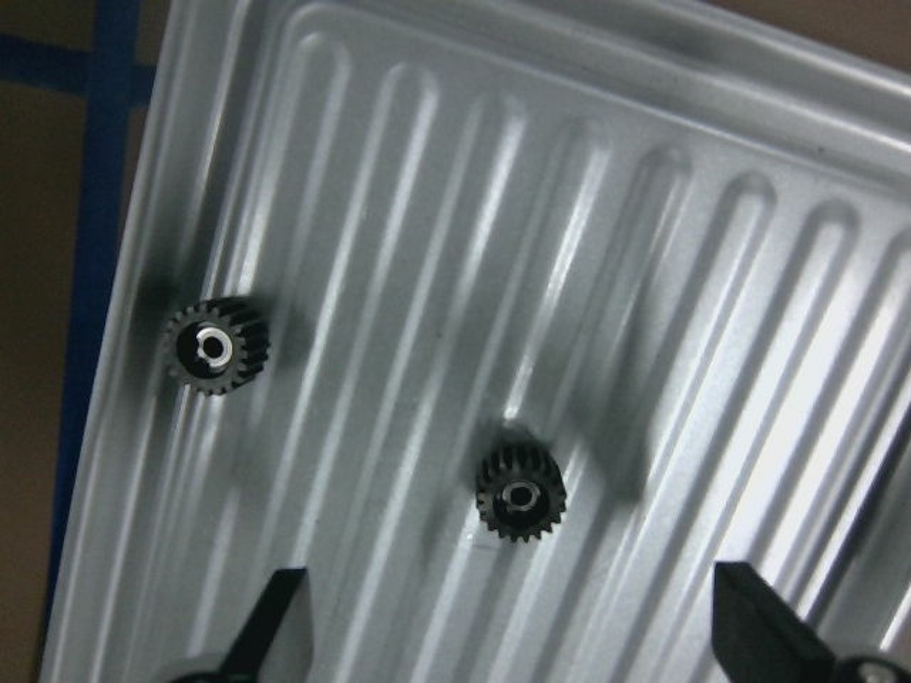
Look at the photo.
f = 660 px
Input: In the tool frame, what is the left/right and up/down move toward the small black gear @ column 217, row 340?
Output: Shift 2.6 in to the left and 2.3 in up.
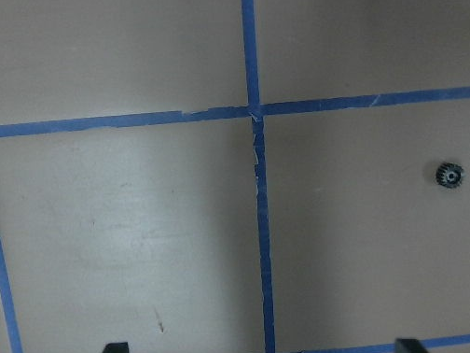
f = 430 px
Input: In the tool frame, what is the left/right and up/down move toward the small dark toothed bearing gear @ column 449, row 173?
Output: Shift 7.3 in to the right and 2.0 in up.
